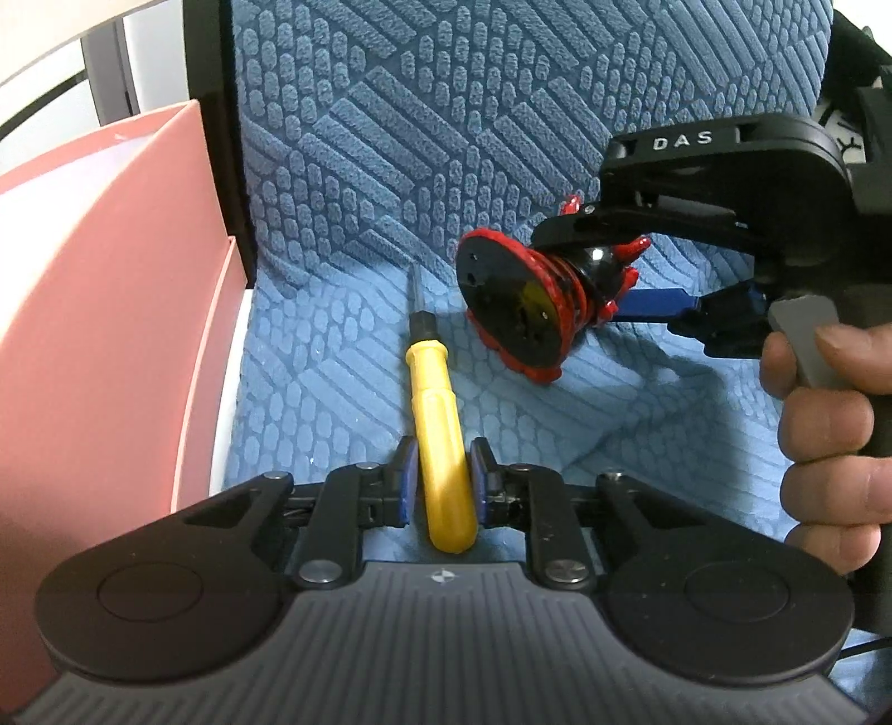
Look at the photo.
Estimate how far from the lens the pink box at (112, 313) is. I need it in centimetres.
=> 9.5 cm
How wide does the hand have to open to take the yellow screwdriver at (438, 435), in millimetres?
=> 18 mm
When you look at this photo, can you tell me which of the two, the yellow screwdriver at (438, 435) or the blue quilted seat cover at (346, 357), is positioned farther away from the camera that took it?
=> the blue quilted seat cover
